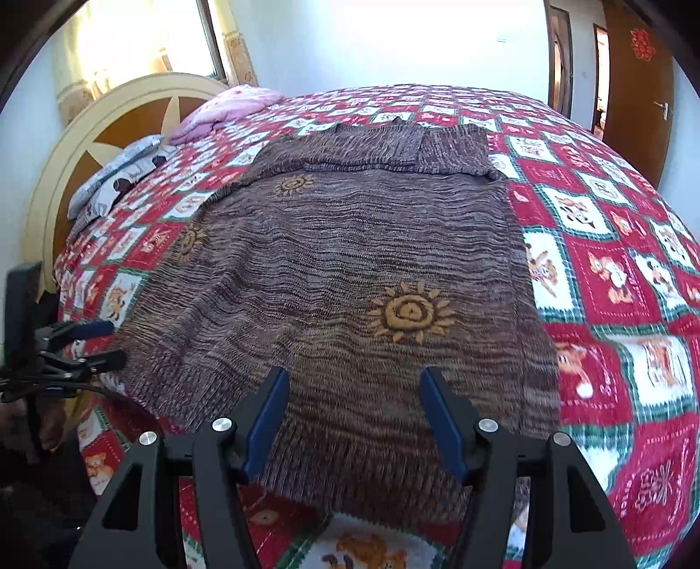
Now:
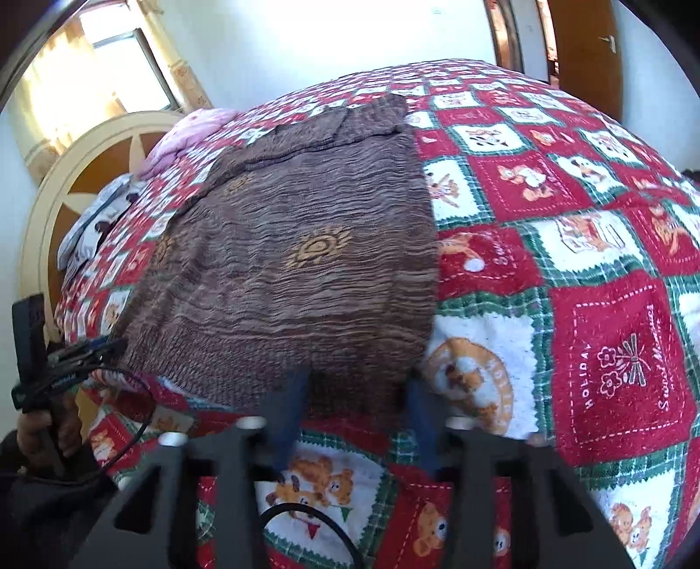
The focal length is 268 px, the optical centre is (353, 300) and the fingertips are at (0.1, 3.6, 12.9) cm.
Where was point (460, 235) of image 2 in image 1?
[572, 348]
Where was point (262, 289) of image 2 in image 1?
[347, 361]
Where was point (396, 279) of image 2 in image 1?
[523, 399]
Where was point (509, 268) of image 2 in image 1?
[611, 400]
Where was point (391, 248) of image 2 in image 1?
[513, 352]
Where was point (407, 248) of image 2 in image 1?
[528, 355]
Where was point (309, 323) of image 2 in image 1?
[423, 436]
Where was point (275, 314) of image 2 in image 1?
[369, 406]
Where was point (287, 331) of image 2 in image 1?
[391, 440]
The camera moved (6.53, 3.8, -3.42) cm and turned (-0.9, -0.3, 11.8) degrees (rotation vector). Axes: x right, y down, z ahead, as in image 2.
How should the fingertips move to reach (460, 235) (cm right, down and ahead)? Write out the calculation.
Match in image 1: (572, 348)
Lens distortion: too large to triangulate
Depth ≈ 14.3 cm
Right of the camera ≈ 6.2 cm
Down from the camera ≈ -3.8 cm
From the fingertips = (right, down, depth) − fingertips = (6.2, -3.8, 14.3) − (0.1, 3.6, 12.9) = (6.1, -7.4, 1.4) cm
If I closed now, would that point be between the fingertips? no
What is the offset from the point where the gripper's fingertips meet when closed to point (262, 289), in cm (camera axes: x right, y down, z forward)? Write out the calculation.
Match in image 1: (347, 361)
Lens distortion: small
Without the rotation = (347, 361) rotated by (0.9, 0.3, -11.8) degrees = (361, 356)
Disparity in x = 361 − 262 = 99 px
Pixels from centre = 361 − 353 = 8 px
Depth = (focal length × move right − pixels from centre × move ahead) / disparity = (268 × 6.53 − 8 × (-3.42)) / 99 = (1750.04 − (-27.36)) / 99 = 1777.4 / 99 = 18.0 cm
Right of the camera ≈ -6.4 cm
Down from the camera ≈ -0.8 cm
From the fingertips = (right, down, depth) − fingertips = (-6.4, -0.8, 18.0) − (0.1, 3.6, 12.9) = (-6.5, -4.4, 5.1) cm
If I closed now, would that point be between the fingertips? no
